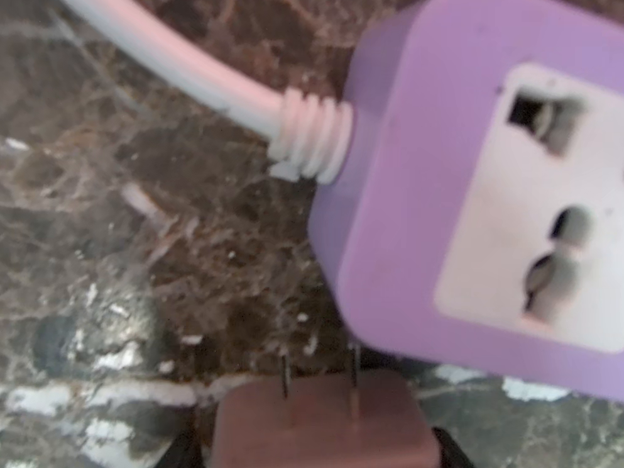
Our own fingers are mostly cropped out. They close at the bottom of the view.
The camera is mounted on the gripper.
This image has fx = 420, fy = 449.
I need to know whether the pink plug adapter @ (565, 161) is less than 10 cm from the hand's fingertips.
yes
